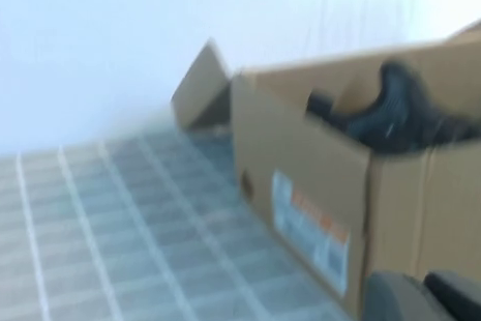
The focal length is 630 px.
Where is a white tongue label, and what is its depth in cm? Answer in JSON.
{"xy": [306, 228], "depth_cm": 45.4}
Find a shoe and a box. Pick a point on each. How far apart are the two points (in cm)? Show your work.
Shoe: at (402, 122), depth ≈ 53.3 cm
Box: at (357, 212), depth ≈ 38.1 cm
Offset across the image ≈ 10.9 cm
Depth offset = 53.3 - 38.1 = 15.2 cm
Distance = sqrt(offset across the image^2 + depth offset^2) = sqrt(10.9^2 + 15.2^2) = 18.7 cm
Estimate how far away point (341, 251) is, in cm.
40.9
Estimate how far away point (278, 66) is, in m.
0.550
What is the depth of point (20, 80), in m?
0.682
